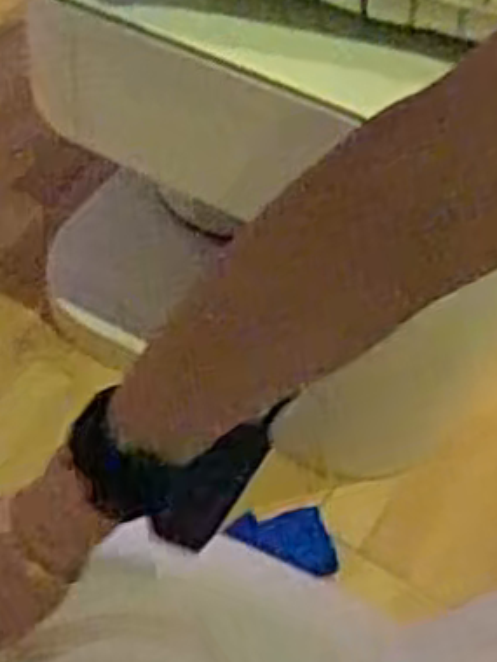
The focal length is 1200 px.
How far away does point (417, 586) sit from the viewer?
1.37 m

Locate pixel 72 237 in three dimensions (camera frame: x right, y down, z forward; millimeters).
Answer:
(-215, -114, 1459)

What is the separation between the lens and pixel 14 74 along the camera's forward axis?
172.7 cm

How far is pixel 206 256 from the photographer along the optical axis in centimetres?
154.7

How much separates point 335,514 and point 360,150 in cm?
100.2

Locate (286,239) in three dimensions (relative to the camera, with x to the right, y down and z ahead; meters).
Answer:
(0.014, -0.035, 0.463)

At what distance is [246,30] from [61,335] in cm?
58.3

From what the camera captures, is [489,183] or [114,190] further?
[114,190]

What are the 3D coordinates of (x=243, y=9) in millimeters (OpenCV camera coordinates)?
(-5, -269, 1012)

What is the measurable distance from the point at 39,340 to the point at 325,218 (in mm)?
1060

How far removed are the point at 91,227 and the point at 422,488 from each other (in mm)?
507

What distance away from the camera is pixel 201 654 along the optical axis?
1.938ft

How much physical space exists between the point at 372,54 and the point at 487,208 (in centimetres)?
61.8

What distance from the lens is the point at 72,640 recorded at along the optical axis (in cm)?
56.4

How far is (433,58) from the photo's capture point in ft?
3.38

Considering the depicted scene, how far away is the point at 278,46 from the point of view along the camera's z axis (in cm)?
101.9

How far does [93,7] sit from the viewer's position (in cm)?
106.4

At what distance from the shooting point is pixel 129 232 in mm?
1482

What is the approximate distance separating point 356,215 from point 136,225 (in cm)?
104.4
